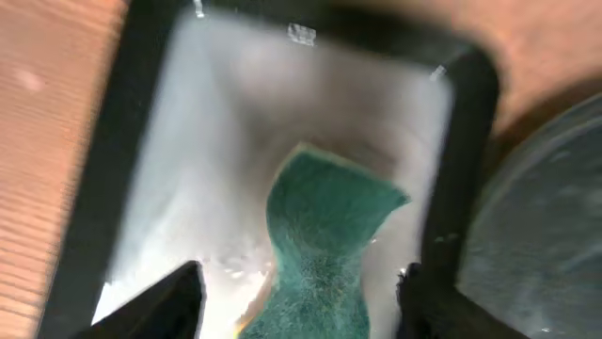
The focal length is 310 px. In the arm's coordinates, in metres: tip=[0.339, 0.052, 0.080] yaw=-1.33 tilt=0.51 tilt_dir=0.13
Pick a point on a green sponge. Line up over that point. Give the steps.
Green sponge: pixel (331, 202)
Spot straight below the gripper: (294, 244)
Error right in the picture ~ 0.017 m
Error up in the picture ~ 0.020 m
Picture right, in the arm's axes = (cos(yaw), sin(yaw)) = (cos(-1.33), sin(-1.33)) = (0.238, -0.971)
Picture up, in the arm's axes = (-sin(yaw), cos(yaw)) = (0.971, 0.238)
Move = error right * picture right + error up * picture up = 0.017 * (0.238, -0.971) + 0.020 * (0.971, 0.238) = (0.023, -0.012) m
Goal = tip + move = (0.339, 0.052) + (0.023, -0.012) = (0.362, 0.040) m
Distance to move = sqrt(0.023**2 + (-0.012)**2) = 0.026 m
Lined up before the move (within 0.02 m)? 0.026 >= 0.02, so no
